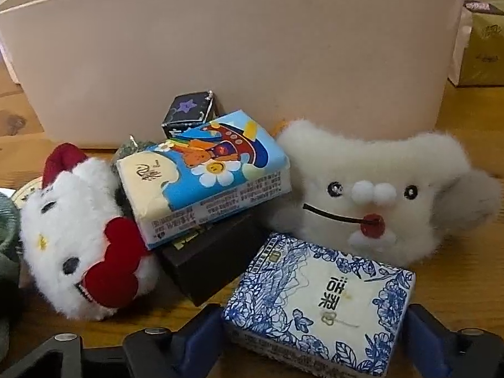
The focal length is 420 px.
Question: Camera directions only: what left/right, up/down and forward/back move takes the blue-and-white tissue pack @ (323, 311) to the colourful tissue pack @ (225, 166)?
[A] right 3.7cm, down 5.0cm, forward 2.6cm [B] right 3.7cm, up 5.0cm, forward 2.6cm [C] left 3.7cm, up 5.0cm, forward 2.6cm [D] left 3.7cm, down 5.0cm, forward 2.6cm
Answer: [C]

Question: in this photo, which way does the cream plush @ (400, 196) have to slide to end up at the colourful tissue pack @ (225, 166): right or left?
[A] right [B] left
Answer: [B]

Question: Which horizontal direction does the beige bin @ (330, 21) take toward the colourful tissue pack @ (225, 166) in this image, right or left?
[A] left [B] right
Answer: [A]

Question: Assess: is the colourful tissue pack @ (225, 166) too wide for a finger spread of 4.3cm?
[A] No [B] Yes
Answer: [B]

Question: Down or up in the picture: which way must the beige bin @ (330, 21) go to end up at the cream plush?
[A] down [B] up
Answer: [A]

